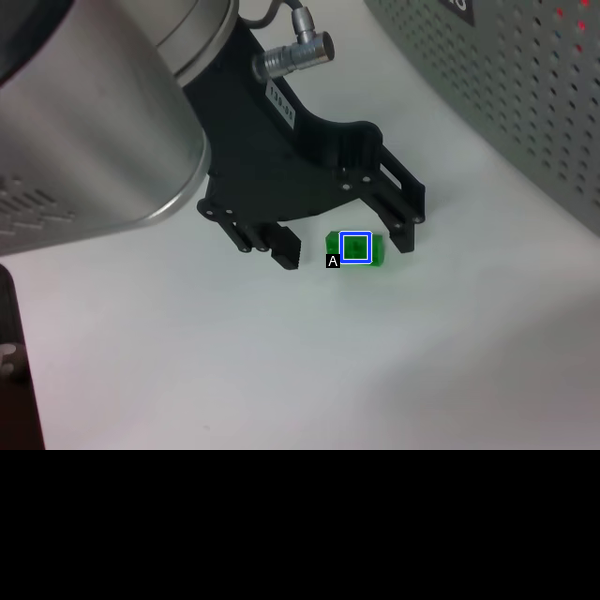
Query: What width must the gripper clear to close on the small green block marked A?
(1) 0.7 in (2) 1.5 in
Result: (1)
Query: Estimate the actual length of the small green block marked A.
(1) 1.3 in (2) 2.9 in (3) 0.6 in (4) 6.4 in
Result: (1)
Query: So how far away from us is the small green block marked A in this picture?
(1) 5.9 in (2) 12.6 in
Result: (2)
